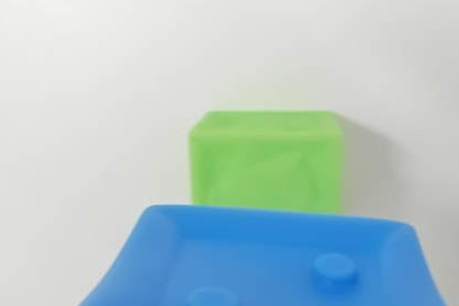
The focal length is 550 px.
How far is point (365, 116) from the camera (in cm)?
23.7
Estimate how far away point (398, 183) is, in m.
0.245
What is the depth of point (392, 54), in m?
0.230
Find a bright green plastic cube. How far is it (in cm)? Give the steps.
Position in the image: (255, 159)
Endpoints: (191, 161), (342, 161)
Size in pixels = 342 - 191 = 151 px
Actual size ≈ 5.2 cm
Distance from the camera = focal length * actual size / size in pixels = 550 * 5.2 / 151 = 18.9 cm
